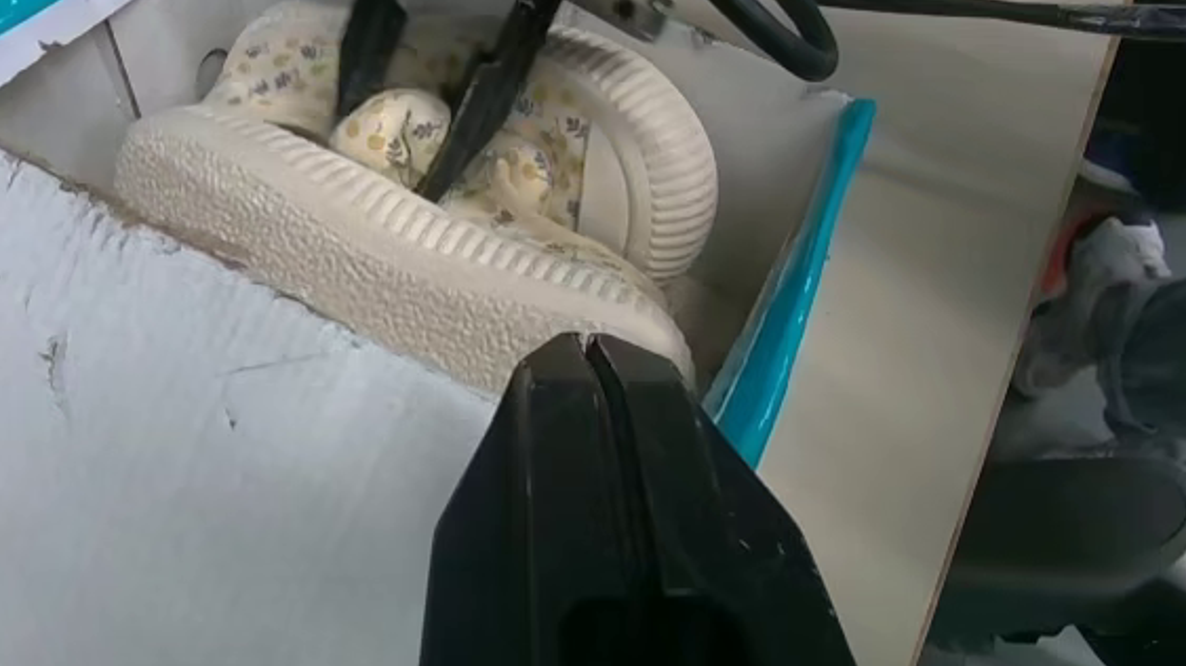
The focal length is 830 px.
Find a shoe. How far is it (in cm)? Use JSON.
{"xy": [586, 203], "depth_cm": 23.2}
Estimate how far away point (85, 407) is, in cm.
14.4
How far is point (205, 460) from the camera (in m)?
0.138
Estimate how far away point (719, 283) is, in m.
0.273
